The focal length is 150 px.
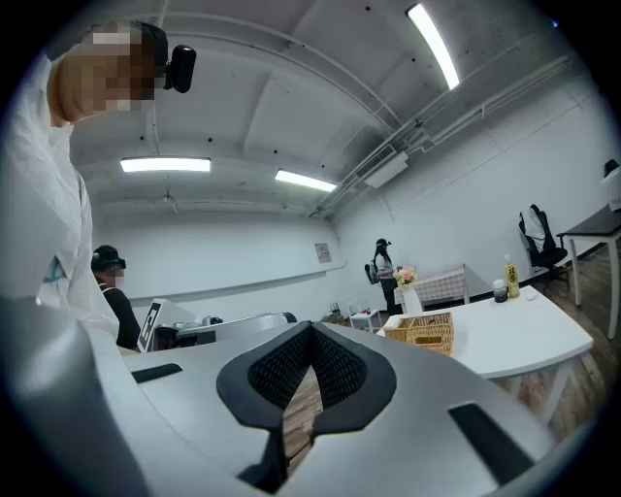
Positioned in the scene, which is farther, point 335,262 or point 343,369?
point 335,262

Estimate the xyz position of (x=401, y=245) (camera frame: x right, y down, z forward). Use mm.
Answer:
(1997, -100, 2906)

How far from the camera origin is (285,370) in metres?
0.075

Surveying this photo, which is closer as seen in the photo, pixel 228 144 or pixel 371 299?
pixel 228 144

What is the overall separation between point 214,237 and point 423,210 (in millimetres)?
4218

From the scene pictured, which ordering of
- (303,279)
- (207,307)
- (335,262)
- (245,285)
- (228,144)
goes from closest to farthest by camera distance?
(228,144) → (207,307) → (245,285) → (303,279) → (335,262)

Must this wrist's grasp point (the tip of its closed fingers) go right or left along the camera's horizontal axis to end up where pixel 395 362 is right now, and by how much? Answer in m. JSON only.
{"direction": "right", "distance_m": 0.046}

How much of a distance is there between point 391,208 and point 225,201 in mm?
3535

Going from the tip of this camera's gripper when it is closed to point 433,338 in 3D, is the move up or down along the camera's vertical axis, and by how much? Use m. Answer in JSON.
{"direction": "down", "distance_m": 0.300}

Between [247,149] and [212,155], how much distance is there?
1.879 feet

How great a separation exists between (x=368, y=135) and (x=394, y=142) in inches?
20.88

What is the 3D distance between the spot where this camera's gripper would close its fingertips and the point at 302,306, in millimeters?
3382

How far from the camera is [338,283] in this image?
157.03 inches

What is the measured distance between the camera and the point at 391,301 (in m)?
2.299

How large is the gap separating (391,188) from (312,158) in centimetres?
190.0

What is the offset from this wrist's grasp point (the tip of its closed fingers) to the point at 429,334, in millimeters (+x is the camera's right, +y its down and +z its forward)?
(485, 287, 334)

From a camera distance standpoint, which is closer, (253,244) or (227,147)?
(227,147)

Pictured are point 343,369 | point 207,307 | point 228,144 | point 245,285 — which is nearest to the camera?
point 343,369

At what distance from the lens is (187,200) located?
2127mm

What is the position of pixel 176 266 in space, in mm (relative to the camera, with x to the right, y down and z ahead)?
(-2403, 301, 2074)

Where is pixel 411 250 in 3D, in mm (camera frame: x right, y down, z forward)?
(2135, 26, 2711)

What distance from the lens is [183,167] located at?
134.6 cm

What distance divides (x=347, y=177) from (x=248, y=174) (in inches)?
74.55

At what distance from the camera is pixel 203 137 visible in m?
1.545

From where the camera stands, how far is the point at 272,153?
2.282 m

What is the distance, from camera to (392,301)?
228.1cm

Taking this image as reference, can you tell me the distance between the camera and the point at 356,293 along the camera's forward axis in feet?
12.977
